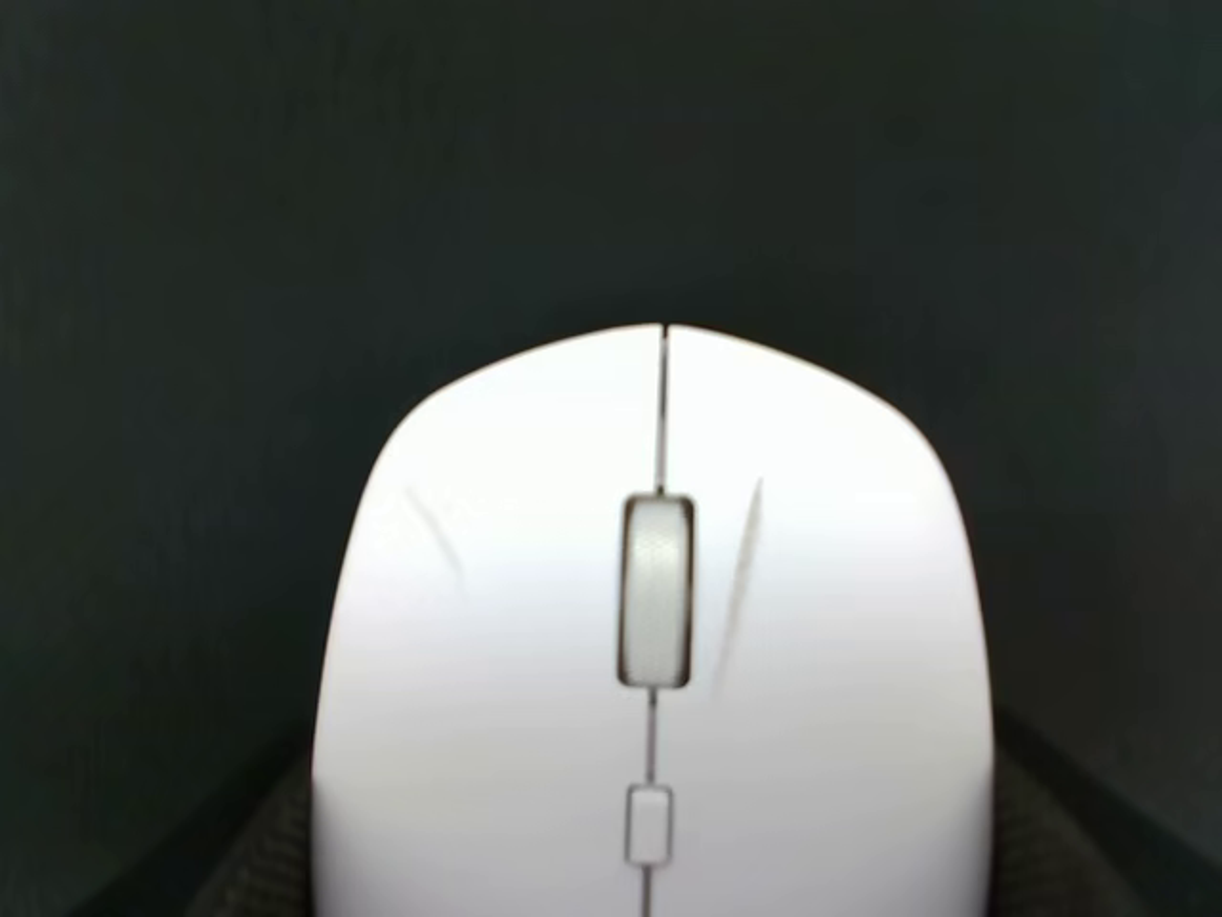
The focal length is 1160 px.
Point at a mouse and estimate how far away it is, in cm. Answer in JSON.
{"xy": [655, 667], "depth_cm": 9.7}
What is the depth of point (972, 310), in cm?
11.7
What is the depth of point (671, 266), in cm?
11.3
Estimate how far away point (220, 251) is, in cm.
10.9
